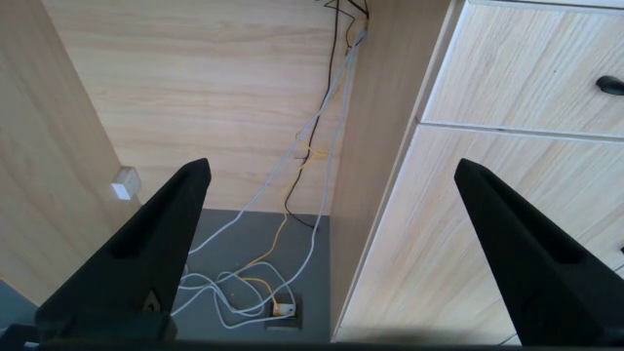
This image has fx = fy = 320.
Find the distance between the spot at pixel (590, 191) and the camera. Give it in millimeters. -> 432 mm from the camera.
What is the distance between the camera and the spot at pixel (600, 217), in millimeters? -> That's 472 mm.
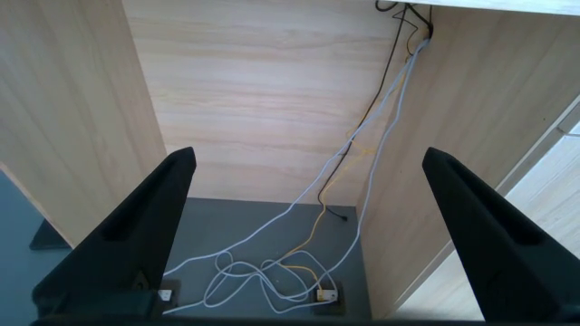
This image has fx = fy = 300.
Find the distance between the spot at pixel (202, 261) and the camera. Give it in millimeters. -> 1102 mm from the camera.
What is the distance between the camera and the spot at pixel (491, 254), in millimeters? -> That's 89 mm.
